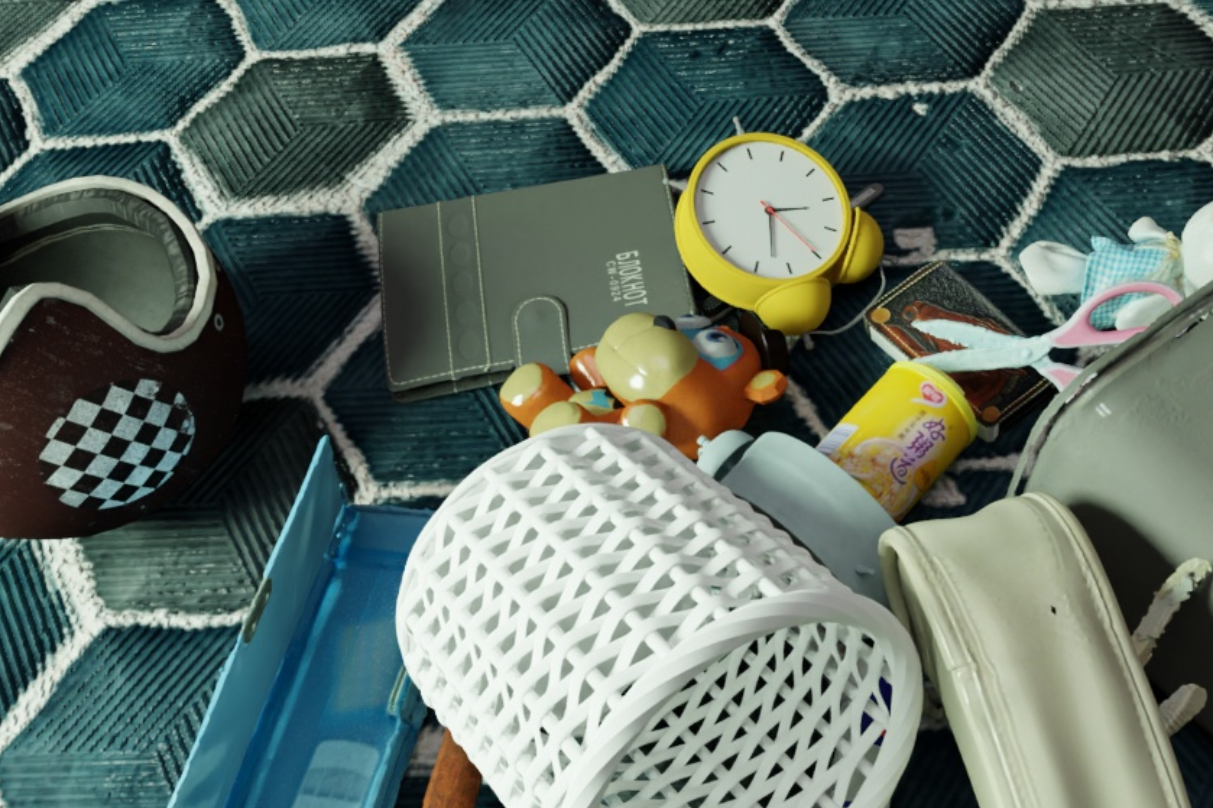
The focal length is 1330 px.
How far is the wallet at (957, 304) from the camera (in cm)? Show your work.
Edge pixels: (894, 286), (1029, 410)
True size ≈ 11.8 cm
Size in the image = √((1029 - 894)² + (410 - 286)²) = 183 px
Distance = focal length · true size / size in the image = 1330 · 11.8 / 183 = 85.8 cm
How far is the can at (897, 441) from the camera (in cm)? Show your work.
Edge pixels: (953, 380), (858, 483)
True size ≈ 8.3 cm
Size in the image = √((953 - 858)² + (483 - 380)²) = 140 px
Distance = focal length · true size / size in the image = 1330 · 8.3 / 140 = 78.9 cm
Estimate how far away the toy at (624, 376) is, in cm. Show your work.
Edge pixels: (520, 365), (772, 402)
True size ≈ 15.5 cm
Size in the image = √((772 - 520)² + (402 - 365)²) = 255 px
Distance = focal length · true size / size in the image = 1330 · 15.5 / 255 = 80.8 cm
